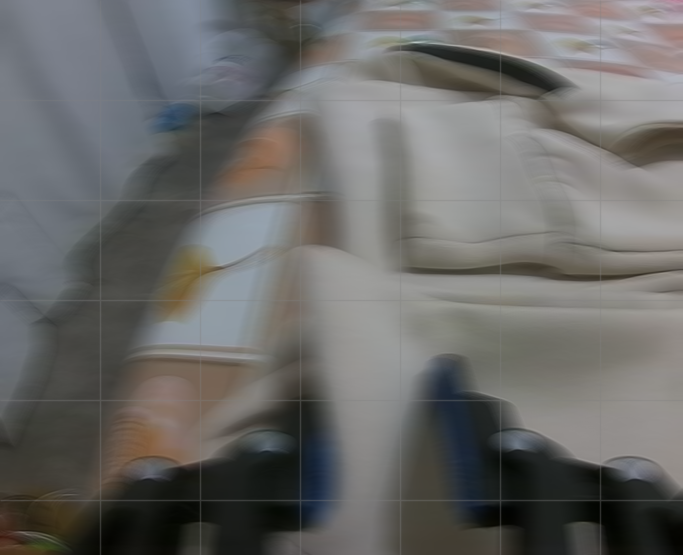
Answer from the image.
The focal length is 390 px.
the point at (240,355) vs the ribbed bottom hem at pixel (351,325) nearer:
The ribbed bottom hem at pixel (351,325)
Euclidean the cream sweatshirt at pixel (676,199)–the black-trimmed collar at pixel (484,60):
0.14 metres
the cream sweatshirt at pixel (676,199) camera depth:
0.14 metres
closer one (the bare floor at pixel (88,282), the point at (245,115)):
The bare floor at pixel (88,282)
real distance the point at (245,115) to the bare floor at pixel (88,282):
0.85 metres
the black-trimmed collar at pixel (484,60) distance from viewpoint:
0.21 metres
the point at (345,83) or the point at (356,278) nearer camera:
The point at (356,278)
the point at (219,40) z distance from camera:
1.58 metres
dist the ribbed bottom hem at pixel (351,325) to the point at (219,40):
1.96 metres
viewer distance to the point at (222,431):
0.12 metres
